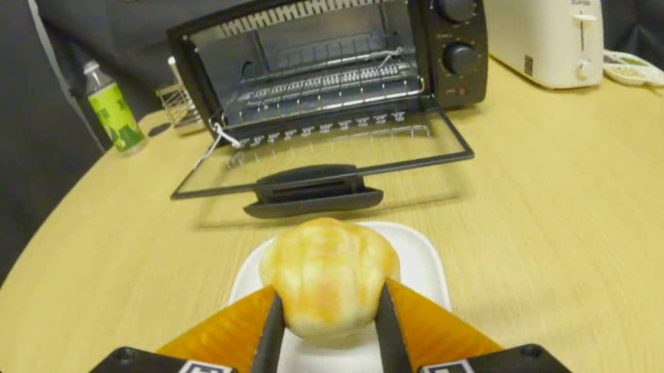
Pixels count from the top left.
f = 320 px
Q1. what depth is the spot at pixel (447, 246) at
[a] 13.9 inches
[b] 8.1 inches
A1. b

Q2. what is distance of the spot at pixel (508, 324) to the camera
[a] 5.7 inches
[b] 3.1 inches
A2. a

Q3. Tell me how far into the scene the spot at pixel (487, 6) sits, measured from the camera.
[a] 15.3 inches
[b] 54.1 inches
[c] 28.8 inches
[d] 101.6 inches
A3. a

